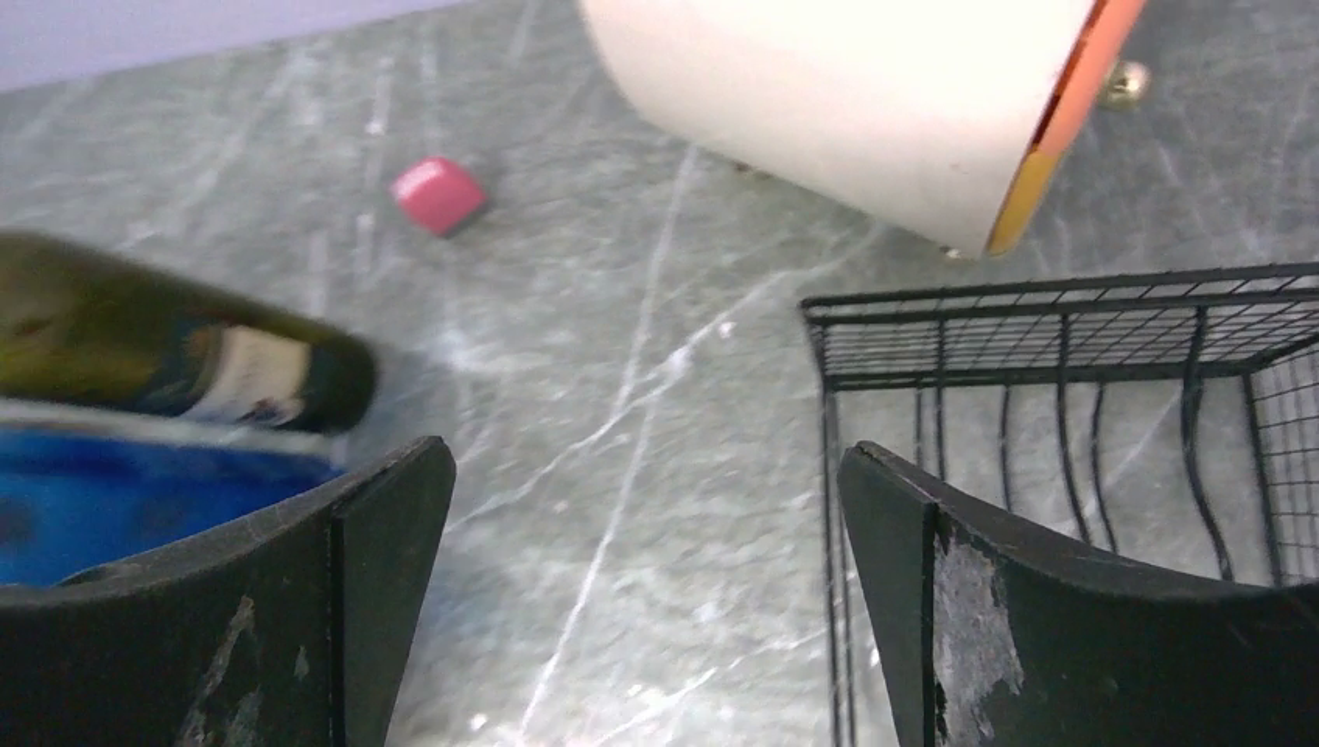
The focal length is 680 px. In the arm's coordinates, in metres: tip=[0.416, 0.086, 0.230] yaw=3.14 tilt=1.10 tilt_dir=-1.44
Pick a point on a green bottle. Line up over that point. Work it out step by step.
Green bottle: at (125, 338)
Spot straight below the gripper: (770, 489)
Error right in the image ≈ -0.262 m
Error up in the image ≈ 0.062 m
Image right, in the arm's axes = (cos(yaw), sin(yaw)) = (cos(3.14), sin(3.14)) = (-1.000, 0.002)
Image up, in the arm's axes = (-sin(yaw), cos(yaw)) = (-0.002, -1.000)
Move = error right × image right + error up × image up = -0.262 × (-1.000, 0.002) + 0.062 × (-0.002, -1.000) = (0.262, -0.063) m
New position = tip + move = (0.416, 0.086) + (0.262, -0.063) = (0.678, 0.023) m
Length of the move = √(0.262² + (-0.063)²) = 0.269 m
Lined up before moving (within 0.02 m)? 0.269 ≥ 0.02, so no
